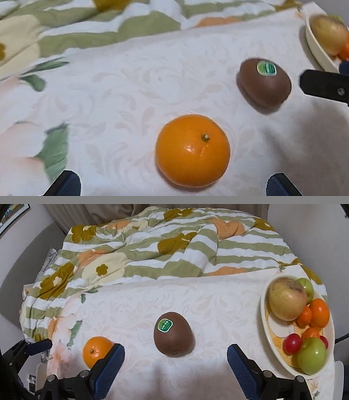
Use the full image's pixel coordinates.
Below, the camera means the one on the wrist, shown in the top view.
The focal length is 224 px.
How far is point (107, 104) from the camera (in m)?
0.210
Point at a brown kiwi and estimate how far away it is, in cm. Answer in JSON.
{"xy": [262, 83], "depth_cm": 21.3}
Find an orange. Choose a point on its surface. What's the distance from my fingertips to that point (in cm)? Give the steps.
Where the fingertips would meet: at (174, 168), depth ~ 13.1 cm
Orange: at (193, 155), depth ~ 15.1 cm
Ahead = object depth - fingertip depth = 15.1 - 13.1 = 2.0 cm
Right of the fingertips ~ 1.3 cm
Down from the fingertips ~ -0.3 cm
Total distance = sqrt(ahead**2 + right**2 + down**2) = sqrt(2.0**2 + 1.3**2 + (-0.3)**2) = 2.4 cm
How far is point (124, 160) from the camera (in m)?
0.186
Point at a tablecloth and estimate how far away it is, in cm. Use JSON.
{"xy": [139, 91], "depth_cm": 22.4}
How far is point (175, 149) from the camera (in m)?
0.153
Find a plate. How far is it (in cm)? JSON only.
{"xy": [317, 51], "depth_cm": 28.3}
